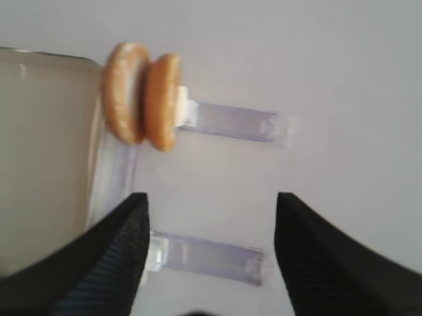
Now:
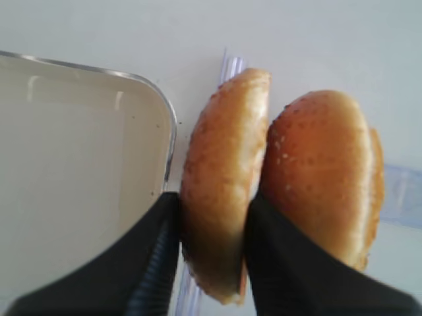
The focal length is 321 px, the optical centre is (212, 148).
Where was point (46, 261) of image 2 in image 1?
[33, 172]
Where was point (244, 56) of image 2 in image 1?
[149, 51]
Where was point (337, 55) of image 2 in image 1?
[197, 50]
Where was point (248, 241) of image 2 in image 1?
on the gripper
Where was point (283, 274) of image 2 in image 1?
on the gripper
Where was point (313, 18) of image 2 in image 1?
[184, 32]
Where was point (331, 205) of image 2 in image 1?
[158, 85]
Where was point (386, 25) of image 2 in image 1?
[221, 35]
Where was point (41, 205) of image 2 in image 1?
[32, 138]
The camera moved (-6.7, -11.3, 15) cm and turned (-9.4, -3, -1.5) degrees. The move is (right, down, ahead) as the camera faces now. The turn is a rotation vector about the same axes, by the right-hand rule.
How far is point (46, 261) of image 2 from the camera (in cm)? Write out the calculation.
Same point in image 1: (33, 172)
Lens distortion: small
With the camera's turn undone = (33, 172) rotated by (9.4, 3, 1.5) degrees = (54, 115)
Disparity in y = 115 - 261 = -146 px
Pixels from centre = 115 - 148 = -33 px
Depth = (focal length × move down - pixels from centre × move ahead) / disparity = (321 × (-11.3) - (-33) × 15) / (-146) = (-3627.3 - (-495)) / (-146) = -3132.3 / (-146) = 21.5 cm
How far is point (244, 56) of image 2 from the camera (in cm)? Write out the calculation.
Same point in image 1: (149, 51)
Lens distortion: small
With the camera's turn undone = (149, 51) rotated by (9.4, 3, 1.5) degrees = (166, -10)
Disparity in x = 166 - 244 = -78 px
Pixels from centre = 166 - 212 = -46 px
Depth = (focal length × move right - pixels from centre × move ahead) / disparity = (321 × (-6.7) - (-46) × 15) / (-78) = (-2150.7 - (-690)) / (-78) = -1460.7 / (-78) = 18.7 cm
